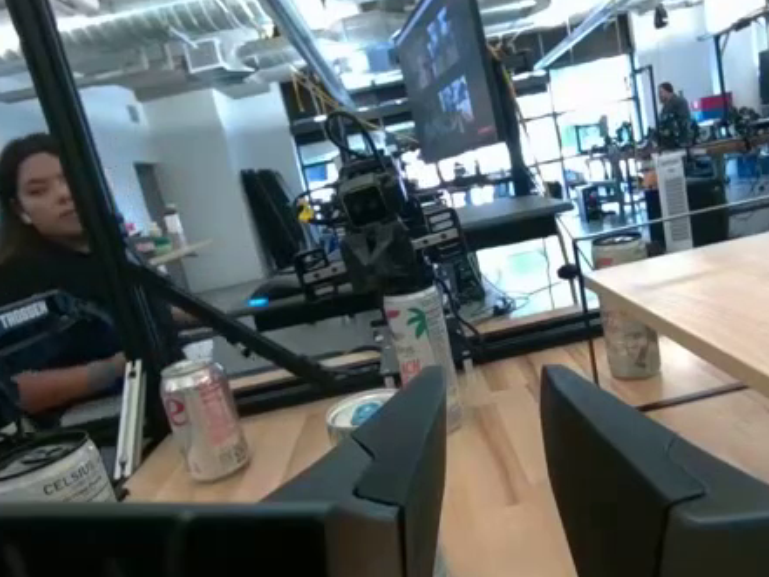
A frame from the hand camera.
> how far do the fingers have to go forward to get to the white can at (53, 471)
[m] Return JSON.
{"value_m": 0.16}
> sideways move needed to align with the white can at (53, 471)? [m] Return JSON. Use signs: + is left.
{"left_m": 0.23}
